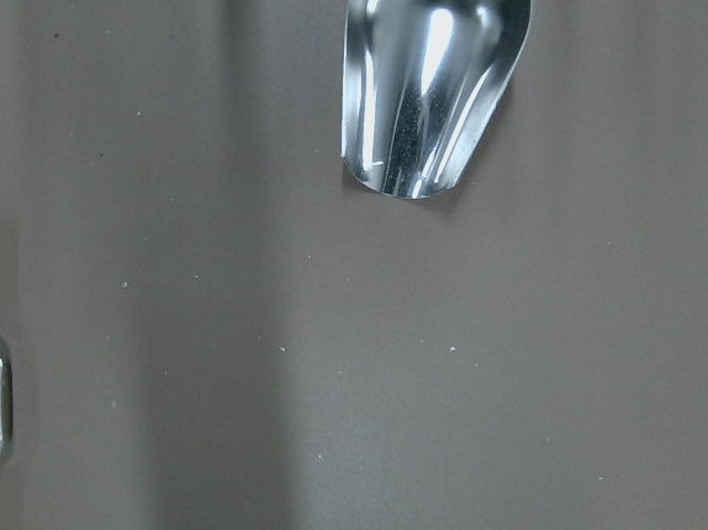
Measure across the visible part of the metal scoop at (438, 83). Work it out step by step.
Real size: about 9.2 cm
Edge pixels: (342, 81), (507, 86)
Size in pixels = sqrt((507 - 342)^2 + (86 - 81)^2) = 165 px
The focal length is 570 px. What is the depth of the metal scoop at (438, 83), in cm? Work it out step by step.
Depth = focal length * real size / size in pixels = 570 * 9.2 / 165 = 31.8 cm
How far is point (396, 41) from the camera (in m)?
0.315
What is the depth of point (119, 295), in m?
0.346
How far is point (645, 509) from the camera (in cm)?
34.7
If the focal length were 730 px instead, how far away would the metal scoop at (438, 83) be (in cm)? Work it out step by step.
Depth = focal length * real size / size in pixels = 730 * 9.2 / 165 = 40.7 cm
